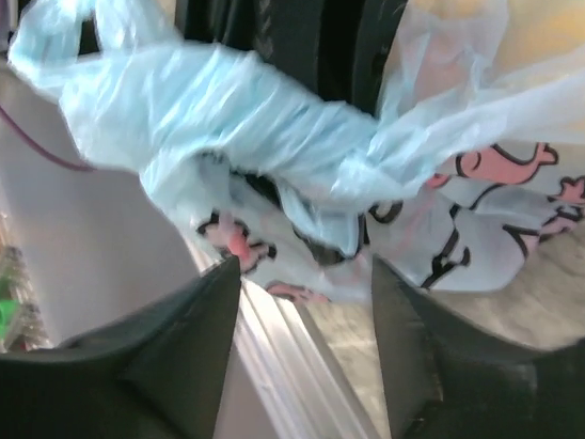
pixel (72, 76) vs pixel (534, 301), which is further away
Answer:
Pixel (534, 301)
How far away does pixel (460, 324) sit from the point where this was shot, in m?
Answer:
0.087 m
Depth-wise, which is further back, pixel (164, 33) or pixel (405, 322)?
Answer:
Pixel (164, 33)
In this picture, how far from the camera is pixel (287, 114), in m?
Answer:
0.131 m
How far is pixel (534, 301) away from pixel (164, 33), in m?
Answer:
0.246 m
